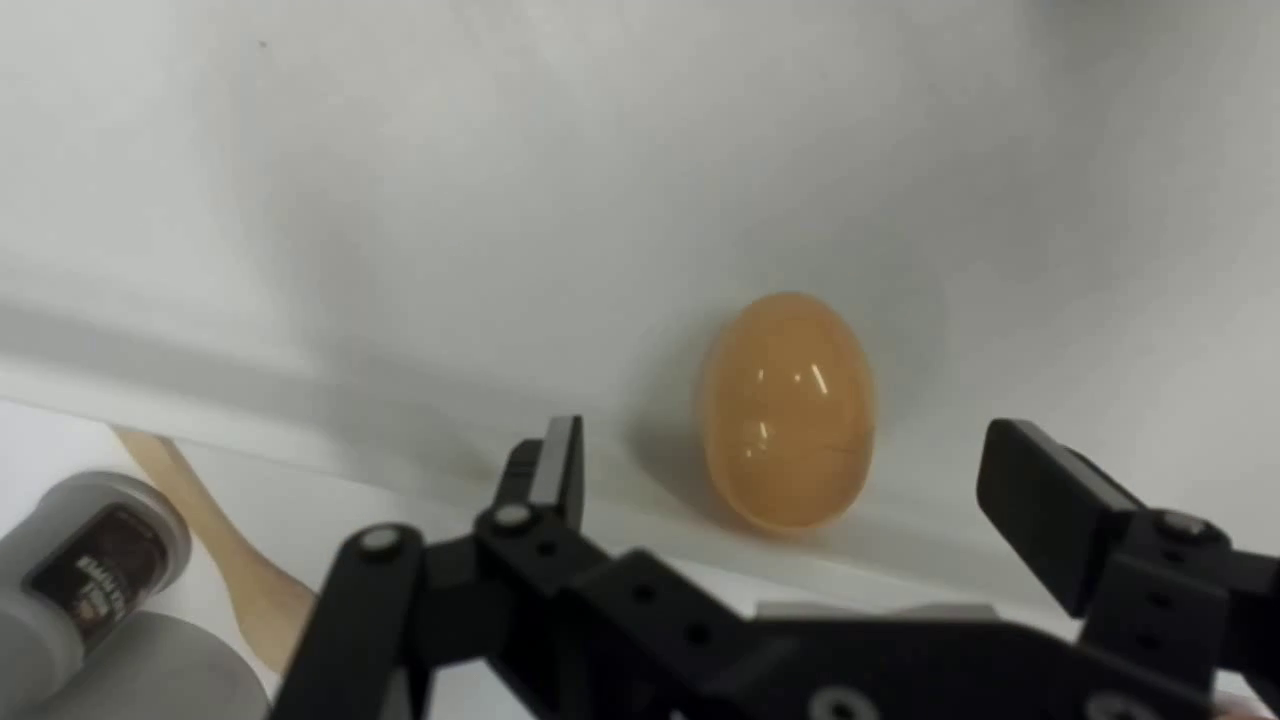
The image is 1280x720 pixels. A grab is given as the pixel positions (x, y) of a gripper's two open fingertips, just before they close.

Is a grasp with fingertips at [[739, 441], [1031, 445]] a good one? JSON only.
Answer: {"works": false, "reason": "finger_hits_object"}

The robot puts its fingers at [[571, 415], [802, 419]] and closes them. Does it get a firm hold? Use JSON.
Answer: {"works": false, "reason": "finger_hits_object"}

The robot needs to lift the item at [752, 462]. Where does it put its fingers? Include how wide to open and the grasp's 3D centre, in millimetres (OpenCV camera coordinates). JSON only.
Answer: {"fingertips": [[656, 390], [891, 389]], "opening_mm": 64, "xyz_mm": [36, 8, 200]}

